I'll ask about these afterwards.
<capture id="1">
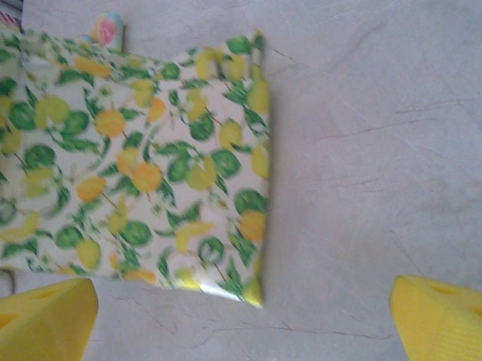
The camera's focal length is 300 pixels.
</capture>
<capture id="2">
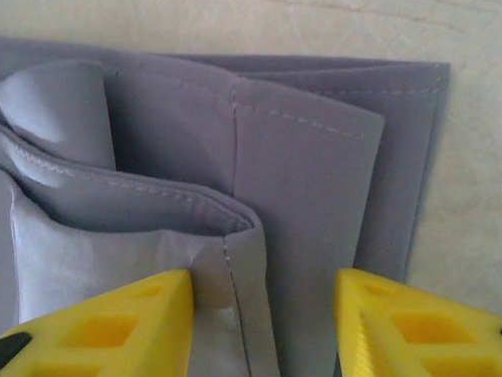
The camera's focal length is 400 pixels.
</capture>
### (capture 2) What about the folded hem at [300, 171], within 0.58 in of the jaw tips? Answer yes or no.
no

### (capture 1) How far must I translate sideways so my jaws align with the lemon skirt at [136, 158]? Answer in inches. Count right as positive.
-3.0

